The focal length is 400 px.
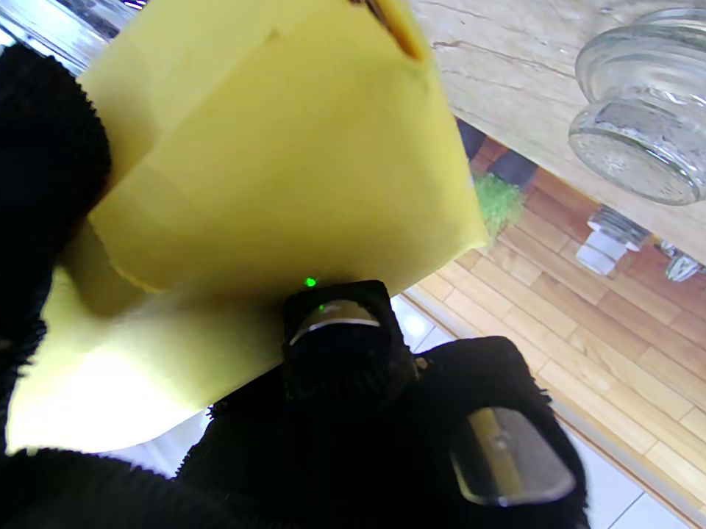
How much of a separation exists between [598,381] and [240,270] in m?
0.558

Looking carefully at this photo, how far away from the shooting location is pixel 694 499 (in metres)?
0.474

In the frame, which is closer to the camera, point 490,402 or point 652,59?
point 490,402

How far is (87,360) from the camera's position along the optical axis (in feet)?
0.275

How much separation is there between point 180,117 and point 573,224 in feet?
1.880

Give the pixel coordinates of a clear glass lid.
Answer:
(676,109)

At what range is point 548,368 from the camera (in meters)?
0.529

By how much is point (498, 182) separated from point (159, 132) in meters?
0.563

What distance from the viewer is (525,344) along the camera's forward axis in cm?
53.9

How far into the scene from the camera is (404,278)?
10.4cm

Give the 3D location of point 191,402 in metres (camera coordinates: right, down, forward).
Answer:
(-0.044, 0.038, 0.104)

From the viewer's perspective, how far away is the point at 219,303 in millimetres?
86

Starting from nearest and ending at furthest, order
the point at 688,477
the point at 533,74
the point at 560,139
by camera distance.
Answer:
1. the point at 533,74
2. the point at 560,139
3. the point at 688,477

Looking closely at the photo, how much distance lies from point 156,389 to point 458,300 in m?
0.509

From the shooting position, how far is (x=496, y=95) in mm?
351

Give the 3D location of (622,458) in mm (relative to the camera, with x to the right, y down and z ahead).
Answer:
(321, 232, 499)

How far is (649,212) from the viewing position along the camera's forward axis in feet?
1.241

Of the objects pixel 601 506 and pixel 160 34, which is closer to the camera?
pixel 160 34
